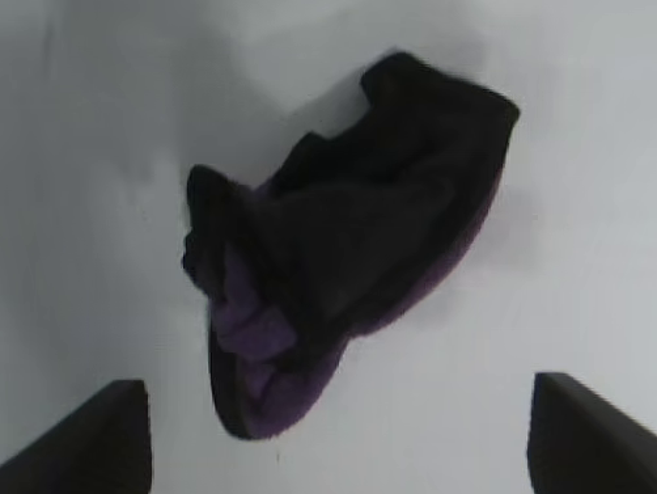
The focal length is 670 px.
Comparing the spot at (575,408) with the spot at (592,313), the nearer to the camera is the spot at (575,408).
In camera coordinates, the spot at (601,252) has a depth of 19.5 centimeters.
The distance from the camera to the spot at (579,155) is 19.2 centimeters.
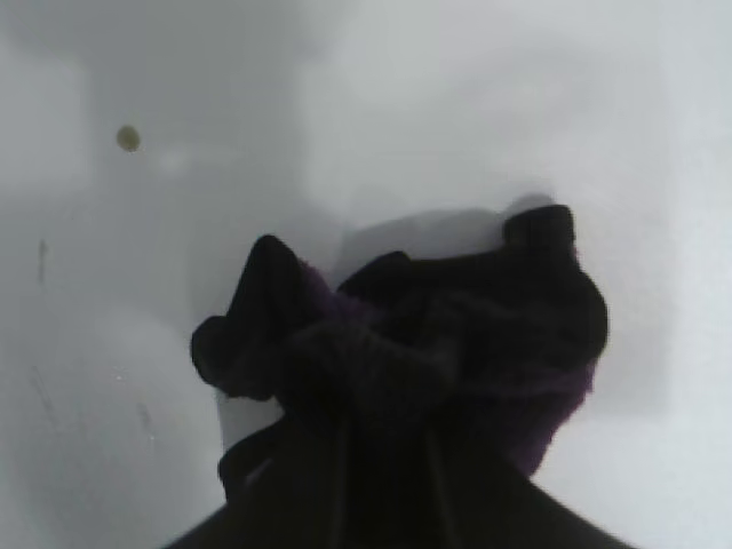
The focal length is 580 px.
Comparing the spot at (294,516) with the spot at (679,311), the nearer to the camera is the spot at (294,516).
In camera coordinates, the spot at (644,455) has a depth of 14.4 centimeters.
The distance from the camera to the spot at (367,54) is 14.4 centimeters.
